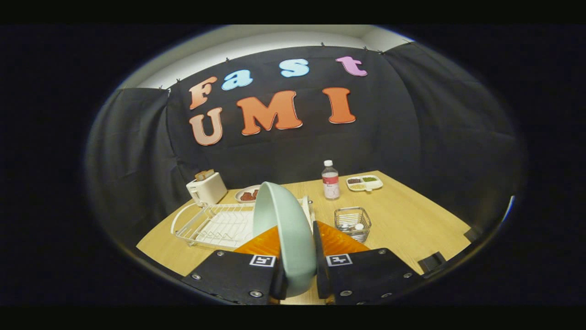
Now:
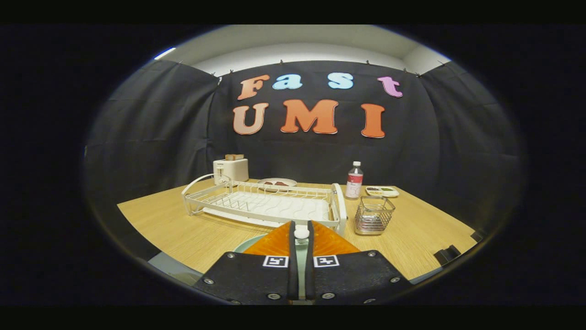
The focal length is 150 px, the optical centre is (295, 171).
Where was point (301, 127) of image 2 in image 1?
[262, 126]
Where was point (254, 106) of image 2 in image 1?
[208, 113]
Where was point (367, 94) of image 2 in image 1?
[327, 78]
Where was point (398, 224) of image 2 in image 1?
[382, 227]
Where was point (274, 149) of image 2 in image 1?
[241, 155]
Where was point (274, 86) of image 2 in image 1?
[223, 87]
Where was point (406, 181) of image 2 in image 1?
[389, 164]
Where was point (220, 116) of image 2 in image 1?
[180, 130]
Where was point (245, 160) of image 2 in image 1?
[216, 174]
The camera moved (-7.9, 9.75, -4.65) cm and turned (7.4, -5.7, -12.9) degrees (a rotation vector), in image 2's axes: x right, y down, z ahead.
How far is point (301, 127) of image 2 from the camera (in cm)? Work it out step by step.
Match in image 1: (262, 126)
Lens distortion: too large to triangulate
Estimated depth ≈ 84.3 cm
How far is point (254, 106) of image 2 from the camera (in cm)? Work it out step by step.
Match in image 1: (208, 113)
Lens distortion: too large to triangulate
Estimated depth ≈ 87.4 cm
